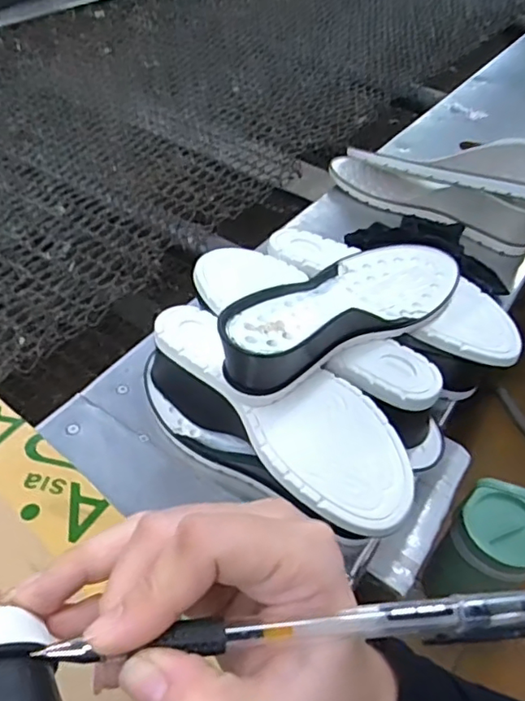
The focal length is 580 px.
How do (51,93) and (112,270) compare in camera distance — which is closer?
(112,270)

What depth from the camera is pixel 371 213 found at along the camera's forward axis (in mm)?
707

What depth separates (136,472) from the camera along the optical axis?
1.450ft

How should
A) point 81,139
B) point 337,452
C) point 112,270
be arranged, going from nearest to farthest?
1. point 337,452
2. point 112,270
3. point 81,139

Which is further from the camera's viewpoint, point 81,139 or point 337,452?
point 81,139

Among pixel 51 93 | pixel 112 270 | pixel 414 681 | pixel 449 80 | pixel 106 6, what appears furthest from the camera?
pixel 106 6

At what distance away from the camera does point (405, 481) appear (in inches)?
14.70

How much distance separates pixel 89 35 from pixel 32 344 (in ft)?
2.728

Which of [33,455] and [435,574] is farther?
[435,574]

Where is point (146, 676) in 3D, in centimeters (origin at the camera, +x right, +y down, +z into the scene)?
(-3.2, 9.0, 16.1)

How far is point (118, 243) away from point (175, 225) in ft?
0.252

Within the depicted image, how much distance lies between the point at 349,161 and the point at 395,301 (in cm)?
34.8

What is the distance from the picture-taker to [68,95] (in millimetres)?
932

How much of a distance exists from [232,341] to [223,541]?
214 mm

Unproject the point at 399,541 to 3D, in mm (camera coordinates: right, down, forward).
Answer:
(202, 281, 852)

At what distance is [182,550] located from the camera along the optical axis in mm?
165

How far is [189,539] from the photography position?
0.545 ft

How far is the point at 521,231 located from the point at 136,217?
449 millimetres

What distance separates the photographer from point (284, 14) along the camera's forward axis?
127.7cm

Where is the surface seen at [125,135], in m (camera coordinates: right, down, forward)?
(-0.201, -0.316, 0.845)

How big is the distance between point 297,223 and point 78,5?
0.863 meters

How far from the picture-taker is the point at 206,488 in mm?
439

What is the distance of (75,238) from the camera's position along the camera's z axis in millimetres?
667
